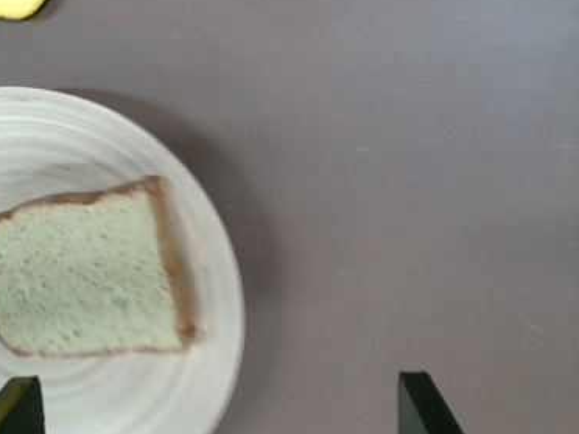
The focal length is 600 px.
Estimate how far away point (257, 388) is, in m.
0.433
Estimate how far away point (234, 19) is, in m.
0.399
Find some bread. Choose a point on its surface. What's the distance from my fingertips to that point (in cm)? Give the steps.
Where the fingertips would meet: at (221, 385), depth ≈ 16.4 cm
Bread: at (78, 276), depth ≈ 39.6 cm
Forward = object depth - fingertip depth = 39.6 - 16.4 = 23.2 cm
Right of the fingertips ≈ -10.9 cm
Down from the fingertips ≈ 1.3 cm
Straight-line distance = sqrt(forward^2 + right^2 + down^2) = sqrt(23.2^2 + (-10.9)^2 + 1.3^2) = 25.7 cm
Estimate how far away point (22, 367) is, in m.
0.436
